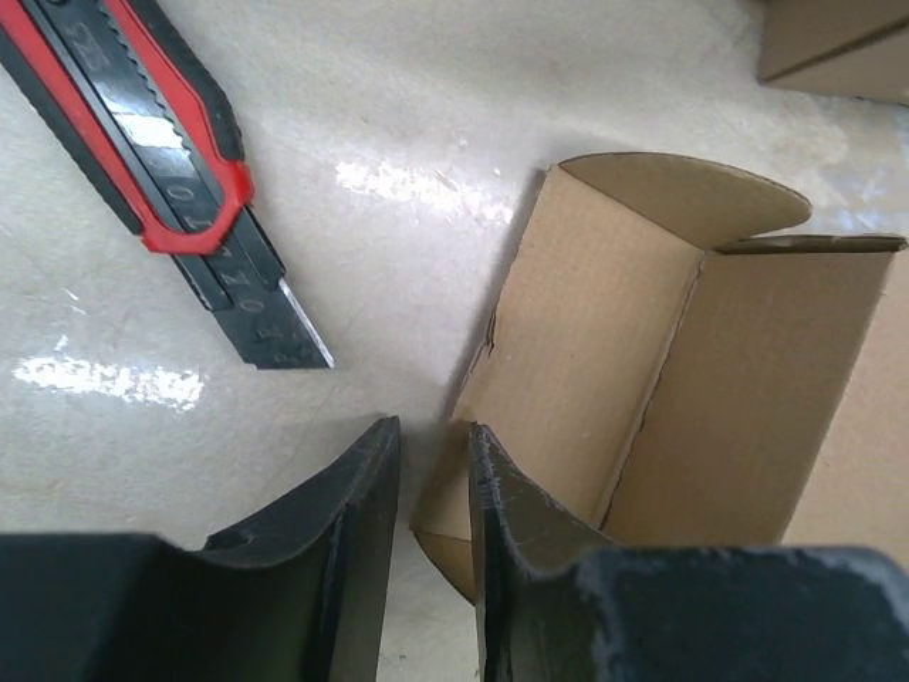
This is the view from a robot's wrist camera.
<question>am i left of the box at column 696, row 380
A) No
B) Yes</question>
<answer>B</answer>
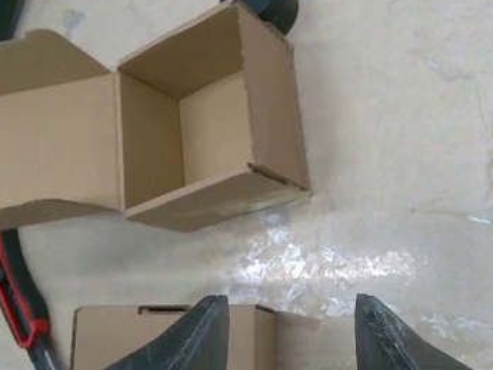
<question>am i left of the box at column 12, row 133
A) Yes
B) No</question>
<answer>B</answer>
